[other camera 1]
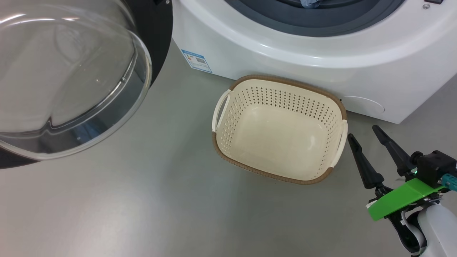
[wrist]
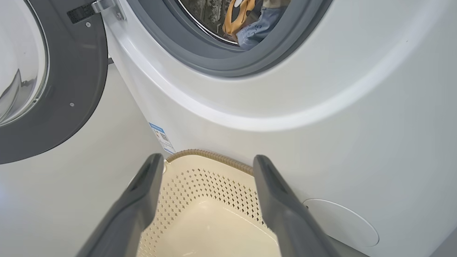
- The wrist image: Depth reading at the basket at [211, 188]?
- 47.2 centimeters.
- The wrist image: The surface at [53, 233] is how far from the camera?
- 48.9 centimeters.
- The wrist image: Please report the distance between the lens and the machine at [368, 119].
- 20.5 centimeters.
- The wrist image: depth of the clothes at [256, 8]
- 28.1 centimeters.
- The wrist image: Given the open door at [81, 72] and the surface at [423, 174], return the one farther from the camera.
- The open door at [81, 72].
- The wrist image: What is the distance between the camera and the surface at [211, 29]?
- 37.5 centimeters.
